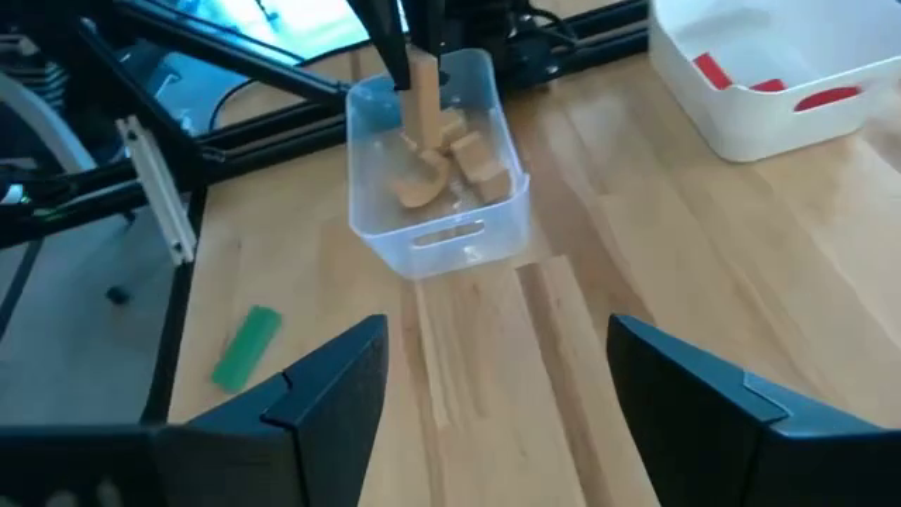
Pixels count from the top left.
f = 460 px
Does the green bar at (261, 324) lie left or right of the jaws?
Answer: For the green bar at (261, 324), it's left.
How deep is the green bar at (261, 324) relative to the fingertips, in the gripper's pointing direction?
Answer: That'd be 25.5cm.
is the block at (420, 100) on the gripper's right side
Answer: No
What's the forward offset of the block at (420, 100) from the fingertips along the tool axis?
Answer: 20.7cm more.
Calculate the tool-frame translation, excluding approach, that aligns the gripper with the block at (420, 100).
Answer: It's 3.6cm left and 4.5cm up in the gripper's frame.
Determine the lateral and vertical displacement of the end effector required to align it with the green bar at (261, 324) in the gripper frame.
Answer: You'd move 18.6cm left and 14.3cm down.
